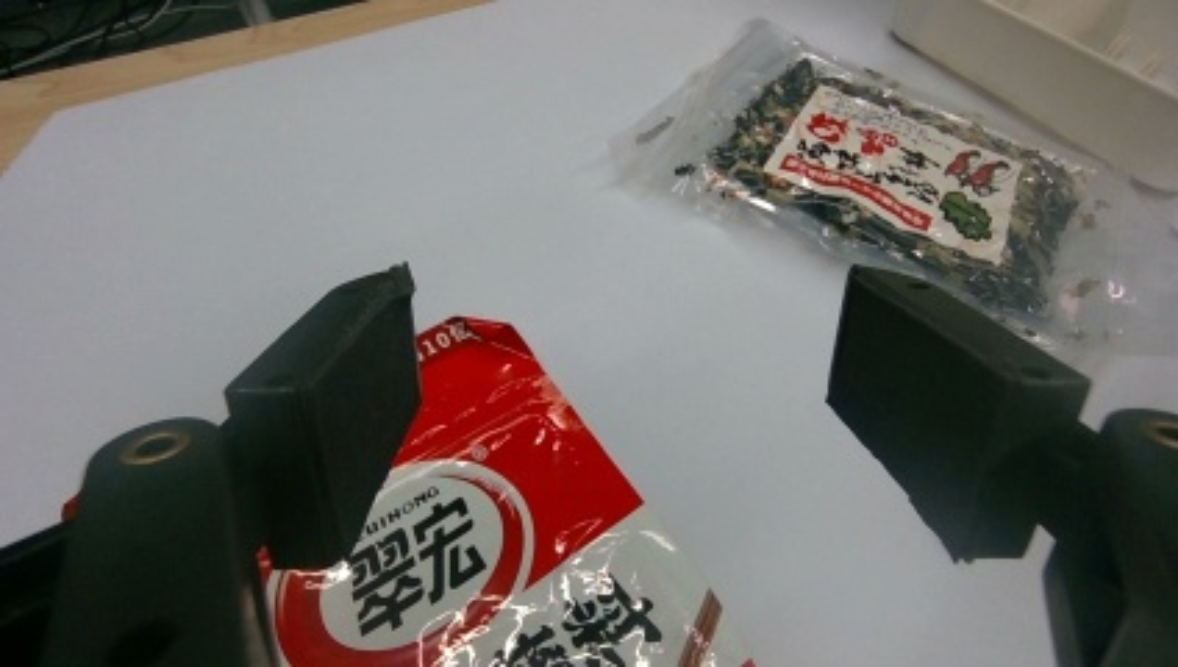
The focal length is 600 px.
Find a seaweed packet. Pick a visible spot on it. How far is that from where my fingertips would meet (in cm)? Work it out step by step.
Where the fingertips would meet: pixel (643, 368), depth ≈ 11.2 cm
Seaweed packet: pixel (795, 143), depth ≈ 32.3 cm
Ahead = object depth − fingertip depth = 32.3 − 11.2 = 21.1 cm
Right of the fingertips ≈ 10.2 cm
Down from the fingertips ≈ -10.9 cm
Total distance = √(ahead² + right² + down²) = √(21.1² + 10.2² + (-10.9)²) = 25.8 cm
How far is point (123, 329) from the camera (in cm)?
23.9
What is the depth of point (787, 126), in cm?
33.0
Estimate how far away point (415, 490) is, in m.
0.206
